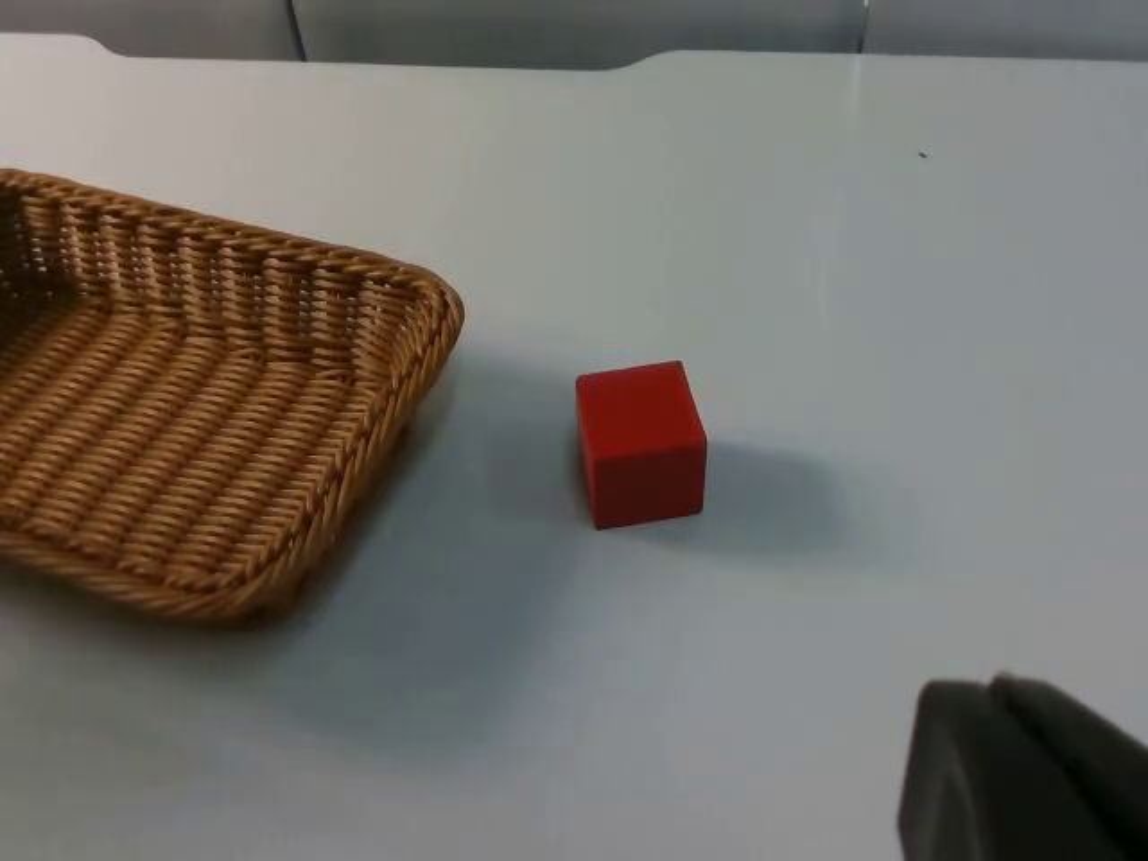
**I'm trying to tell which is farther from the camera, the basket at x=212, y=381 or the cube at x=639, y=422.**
basket

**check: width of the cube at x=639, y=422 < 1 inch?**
No.

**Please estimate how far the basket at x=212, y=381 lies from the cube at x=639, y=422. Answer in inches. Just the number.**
8.8

